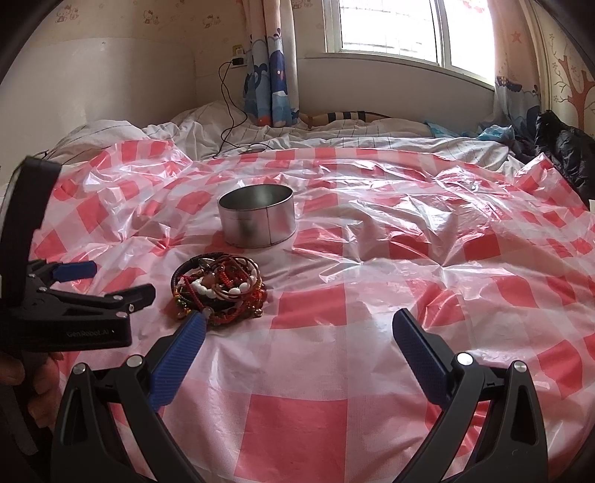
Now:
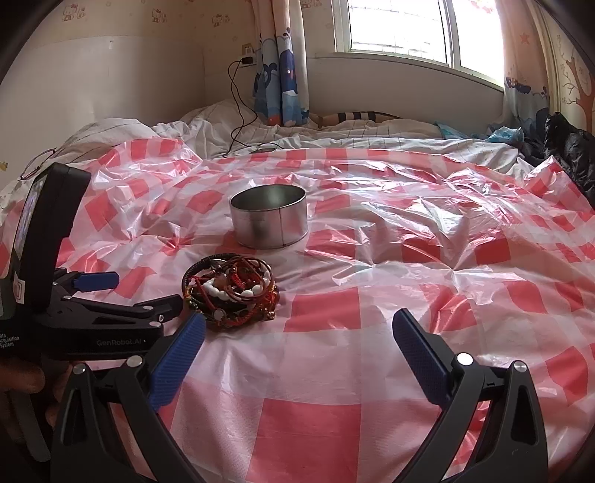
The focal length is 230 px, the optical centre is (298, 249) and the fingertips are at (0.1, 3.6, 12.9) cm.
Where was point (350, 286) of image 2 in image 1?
[337, 283]
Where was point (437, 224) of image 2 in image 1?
[425, 222]
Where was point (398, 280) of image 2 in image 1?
[385, 277]
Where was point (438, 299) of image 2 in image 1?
[425, 295]
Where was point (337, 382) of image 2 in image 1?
[323, 377]
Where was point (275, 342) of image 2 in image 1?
[262, 338]
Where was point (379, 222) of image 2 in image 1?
[367, 220]
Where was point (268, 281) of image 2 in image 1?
[255, 279]
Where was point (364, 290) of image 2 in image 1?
[351, 287]
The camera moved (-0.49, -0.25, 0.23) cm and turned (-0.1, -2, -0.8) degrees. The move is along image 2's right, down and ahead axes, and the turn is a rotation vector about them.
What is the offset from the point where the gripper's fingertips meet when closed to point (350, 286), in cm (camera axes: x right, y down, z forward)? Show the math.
Match in image 1: (337, 283)
Lens distortion: small
Without the rotation = (337, 283) rotated by (0.1, 2, 0.8) degrees = (345, 283)
Disparity in x = 345 − 350 = -5 px, too small to triangulate
Depth ≈ 20.0 cm
Right of the camera ≈ 4.7 cm
Down from the camera ≈ 3.3 cm
From the fingertips = (right, down, depth) − fingertips = (4.7, 3.3, 20.0) − (0.1, 3.6, 12.9) = (4.6, -0.3, 7.1) cm
Would the fingertips close on that exact spot? no
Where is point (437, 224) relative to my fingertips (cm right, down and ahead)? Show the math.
Match in image 1: (425, 222)
Lens distortion: too large to triangulate
Depth ≈ 26.6 cm
Right of the camera ≈ 18.7 cm
Down from the camera ≈ -3.3 cm
From the fingertips = (right, down, depth) − fingertips = (18.7, -3.3, 26.6) − (0.1, 3.6, 12.9) = (18.6, -6.9, 13.7) cm
Would the fingertips close on that exact spot? no
